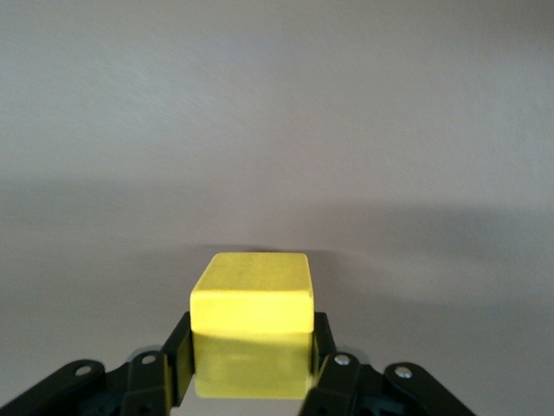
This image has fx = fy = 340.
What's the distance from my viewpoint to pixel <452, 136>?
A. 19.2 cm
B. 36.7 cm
A
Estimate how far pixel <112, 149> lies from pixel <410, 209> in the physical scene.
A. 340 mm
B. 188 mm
B
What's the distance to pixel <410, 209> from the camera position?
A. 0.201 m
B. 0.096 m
A
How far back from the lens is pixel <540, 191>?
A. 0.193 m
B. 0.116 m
A
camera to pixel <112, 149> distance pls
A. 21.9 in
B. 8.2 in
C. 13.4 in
B
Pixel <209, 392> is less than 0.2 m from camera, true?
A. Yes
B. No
A
